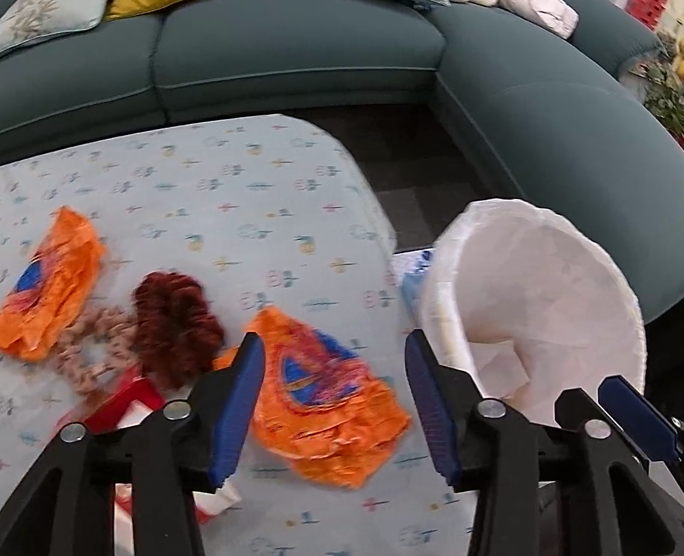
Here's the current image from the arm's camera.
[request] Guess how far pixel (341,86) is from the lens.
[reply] approximately 79.5 cm
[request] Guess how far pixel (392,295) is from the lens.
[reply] approximately 30.0 cm
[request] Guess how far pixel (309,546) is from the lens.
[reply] approximately 19.6 cm
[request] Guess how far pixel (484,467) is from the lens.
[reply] approximately 7.1 cm
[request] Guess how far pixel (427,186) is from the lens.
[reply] approximately 100.9 cm
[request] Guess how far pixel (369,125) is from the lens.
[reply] approximately 110.4 cm
